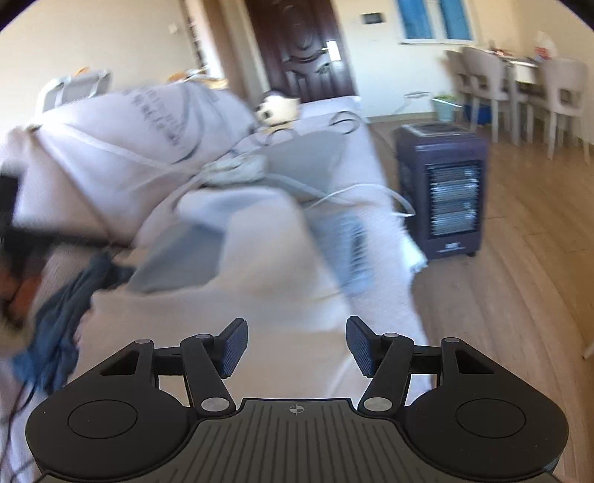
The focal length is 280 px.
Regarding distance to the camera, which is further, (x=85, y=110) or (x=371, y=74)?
(x=371, y=74)

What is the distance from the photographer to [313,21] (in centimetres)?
240.8

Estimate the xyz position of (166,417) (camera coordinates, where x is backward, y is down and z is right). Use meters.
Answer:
(-0.049, 0.035, -0.029)

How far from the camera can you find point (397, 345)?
8.4cm

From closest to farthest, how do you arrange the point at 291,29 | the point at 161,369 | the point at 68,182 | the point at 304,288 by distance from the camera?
the point at 161,369 < the point at 304,288 < the point at 68,182 < the point at 291,29

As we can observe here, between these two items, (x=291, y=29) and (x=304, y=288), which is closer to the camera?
(x=304, y=288)

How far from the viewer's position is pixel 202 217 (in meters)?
0.38

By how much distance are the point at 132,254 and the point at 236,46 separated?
2.70 metres

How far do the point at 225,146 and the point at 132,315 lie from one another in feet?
3.24

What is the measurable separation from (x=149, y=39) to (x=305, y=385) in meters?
1.78

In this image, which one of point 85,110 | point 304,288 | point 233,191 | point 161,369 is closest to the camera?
point 161,369

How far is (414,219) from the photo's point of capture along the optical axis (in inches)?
31.72

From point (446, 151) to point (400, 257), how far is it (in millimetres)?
447

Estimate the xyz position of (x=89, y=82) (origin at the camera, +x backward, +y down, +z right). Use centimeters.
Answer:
(-62.2, -61.7, -74.1)

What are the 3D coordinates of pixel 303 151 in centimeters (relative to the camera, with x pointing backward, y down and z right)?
(-58.2, -23.3, 1.1)

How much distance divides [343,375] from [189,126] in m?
1.12

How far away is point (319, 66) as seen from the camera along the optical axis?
277.5 cm

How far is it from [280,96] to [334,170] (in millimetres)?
1087

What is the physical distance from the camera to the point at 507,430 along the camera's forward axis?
0.04 metres

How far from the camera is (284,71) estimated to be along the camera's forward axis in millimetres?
2891

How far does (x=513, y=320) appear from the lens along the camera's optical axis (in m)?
0.60

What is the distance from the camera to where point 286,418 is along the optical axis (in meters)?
0.05

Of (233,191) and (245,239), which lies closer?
(245,239)
